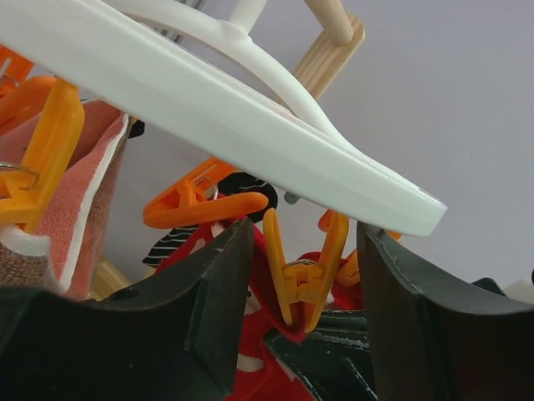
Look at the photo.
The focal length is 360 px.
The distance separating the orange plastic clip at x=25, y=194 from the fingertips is 0.09m.
